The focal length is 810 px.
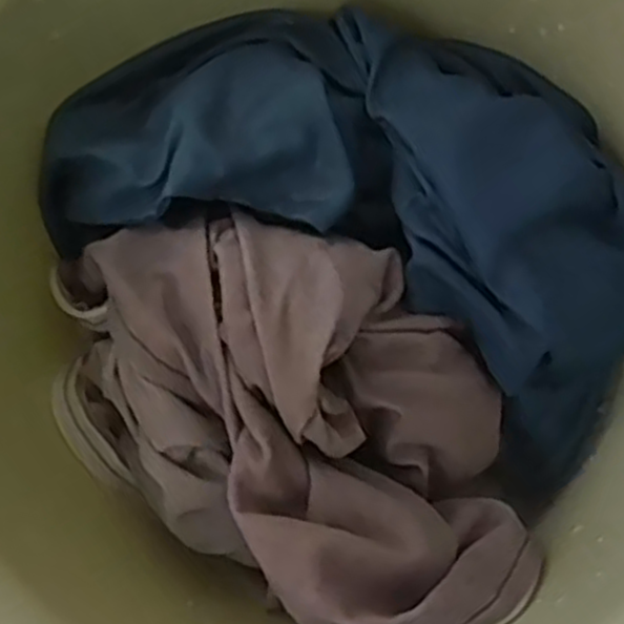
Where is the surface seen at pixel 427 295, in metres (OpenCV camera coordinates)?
(0.051, -0.007, 0.354)

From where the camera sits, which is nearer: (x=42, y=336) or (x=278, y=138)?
(x=278, y=138)

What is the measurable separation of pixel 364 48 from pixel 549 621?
251 mm

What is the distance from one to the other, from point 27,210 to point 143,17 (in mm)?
102

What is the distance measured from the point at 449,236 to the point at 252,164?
0.088 metres

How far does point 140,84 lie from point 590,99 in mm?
209

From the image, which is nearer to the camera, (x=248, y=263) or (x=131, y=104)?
(x=248, y=263)

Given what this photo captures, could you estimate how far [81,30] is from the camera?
0.362 metres

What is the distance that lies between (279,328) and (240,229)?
0.054 metres

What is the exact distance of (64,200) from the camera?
0.369m

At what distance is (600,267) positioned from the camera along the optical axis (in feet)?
1.165

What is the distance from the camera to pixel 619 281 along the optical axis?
0.359m

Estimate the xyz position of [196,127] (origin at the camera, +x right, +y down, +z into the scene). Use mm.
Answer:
(-46, -74, 334)

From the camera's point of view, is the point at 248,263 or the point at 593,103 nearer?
the point at 248,263

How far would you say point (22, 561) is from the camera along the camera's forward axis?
0.946ft

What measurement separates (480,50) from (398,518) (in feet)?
0.746

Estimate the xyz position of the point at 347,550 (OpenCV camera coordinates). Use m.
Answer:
(0.013, 0.087, 0.289)

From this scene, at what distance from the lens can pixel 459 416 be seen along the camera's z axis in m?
0.336

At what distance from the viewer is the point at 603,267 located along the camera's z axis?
1.166 feet

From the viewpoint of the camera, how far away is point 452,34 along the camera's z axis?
396 mm

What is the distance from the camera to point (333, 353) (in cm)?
30.0
